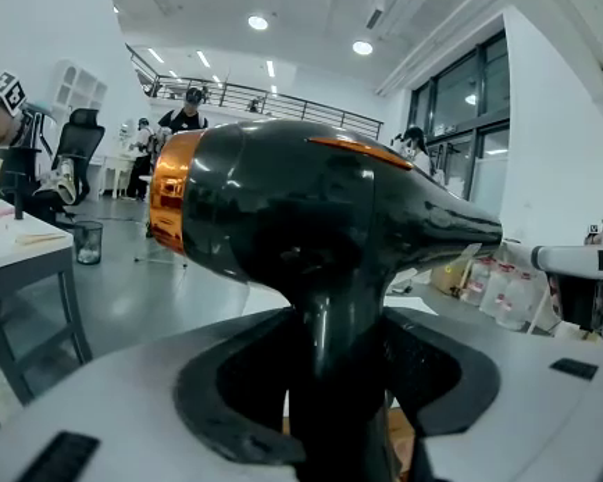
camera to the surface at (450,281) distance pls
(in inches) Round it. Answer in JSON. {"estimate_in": 78}
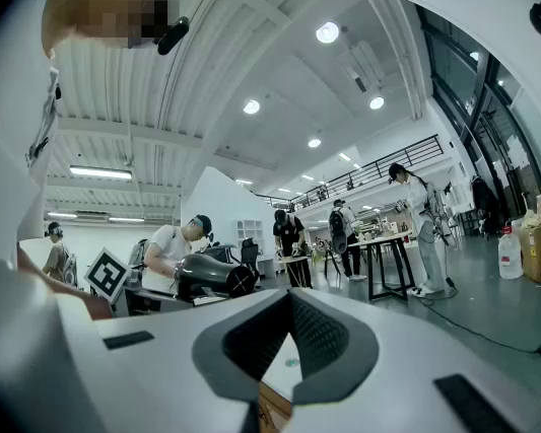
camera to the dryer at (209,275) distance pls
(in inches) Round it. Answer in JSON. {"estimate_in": 9}
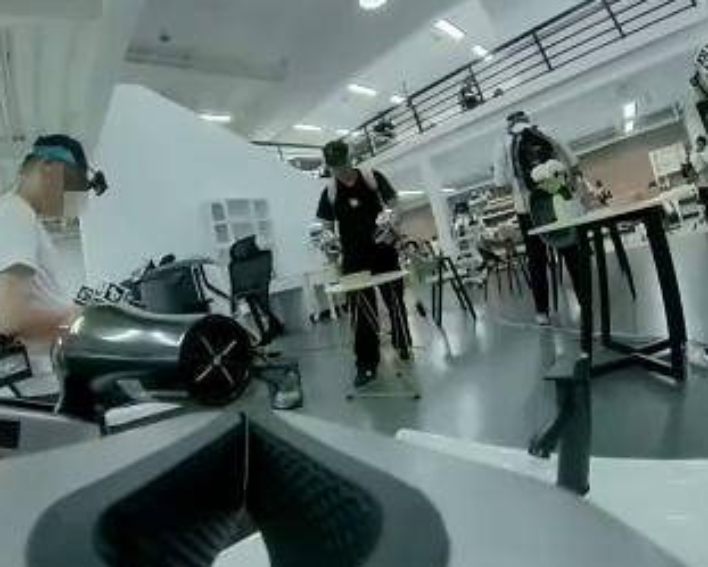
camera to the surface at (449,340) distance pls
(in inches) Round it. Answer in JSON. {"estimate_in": 112}
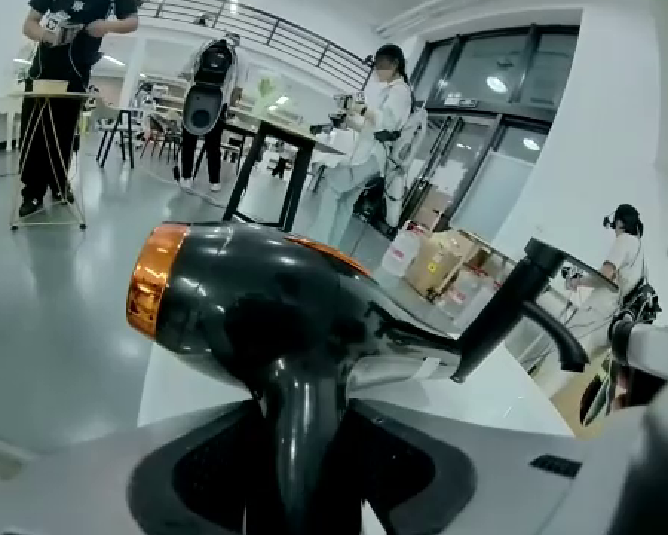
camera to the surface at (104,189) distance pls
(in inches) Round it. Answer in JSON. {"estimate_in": 46}
